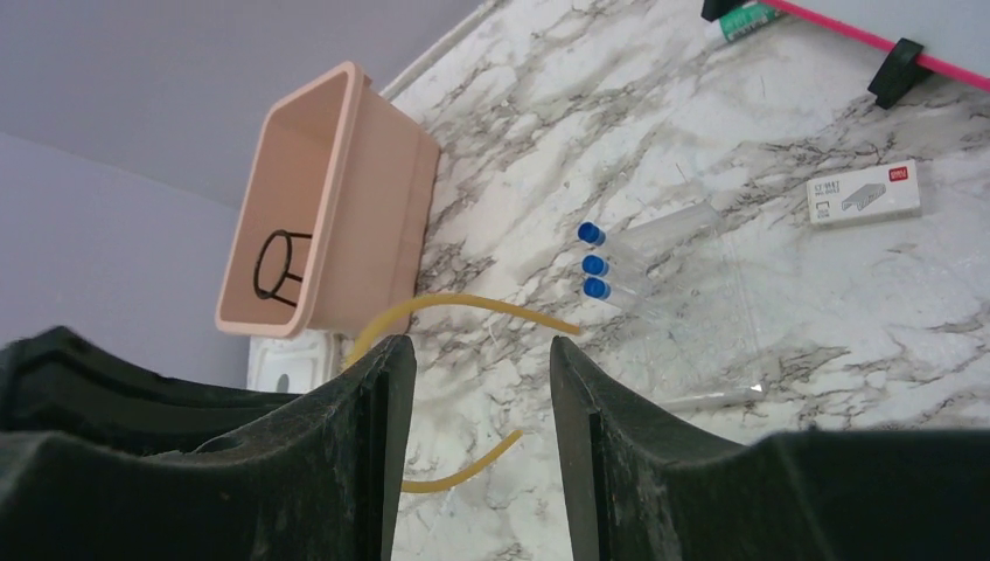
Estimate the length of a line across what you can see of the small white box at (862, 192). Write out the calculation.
True size ≈ 3.1 cm
Edge pixels: (859, 171), (867, 220)
Apparent size = √((867 − 859)² + (220 − 171)²) = 50 px
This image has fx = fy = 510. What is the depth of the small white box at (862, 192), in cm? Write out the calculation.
Depth = focal length × true size ÷ apparent size = 510 × 3.1 ÷ 50 = 31.6 cm
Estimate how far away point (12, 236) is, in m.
0.708
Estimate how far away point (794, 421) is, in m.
0.313
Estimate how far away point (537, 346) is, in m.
0.456
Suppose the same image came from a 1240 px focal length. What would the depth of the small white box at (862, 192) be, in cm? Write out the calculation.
Depth = focal length × true size ÷ apparent size = 1240 × 3.1 ÷ 50 = 76.9 cm
